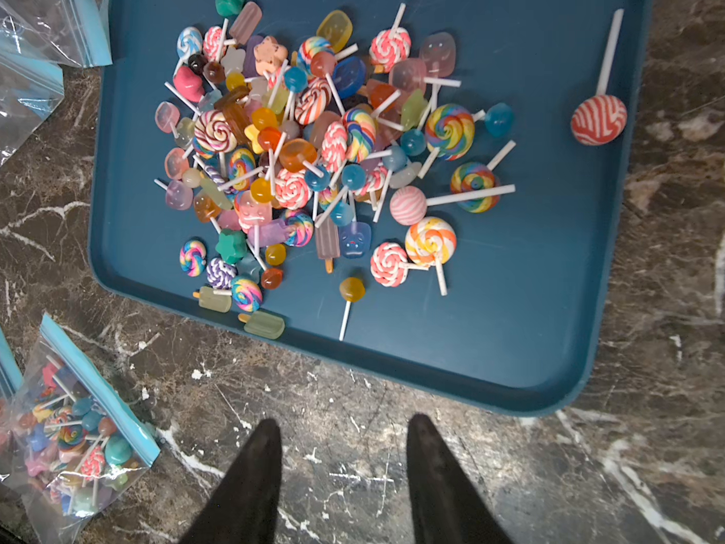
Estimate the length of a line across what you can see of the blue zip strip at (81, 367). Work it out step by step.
True span ≈ 15.8 cm
Edge pixels: (42, 318), (155, 458)
Span in pixels = √((155 − 42)² + (458 − 318)²) = 180 px
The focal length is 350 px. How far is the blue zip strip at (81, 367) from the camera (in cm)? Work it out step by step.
Depth = focal length × true span ÷ span in pixels = 350 × 15.8 ÷ 180 = 30.7 cm
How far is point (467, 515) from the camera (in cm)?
6.2
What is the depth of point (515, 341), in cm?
18.8
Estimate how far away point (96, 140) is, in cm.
30.1
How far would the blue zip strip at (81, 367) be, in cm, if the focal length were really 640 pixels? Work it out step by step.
Depth = focal length × true span ÷ span in pixels = 640 × 15.8 ÷ 180 = 56.2 cm
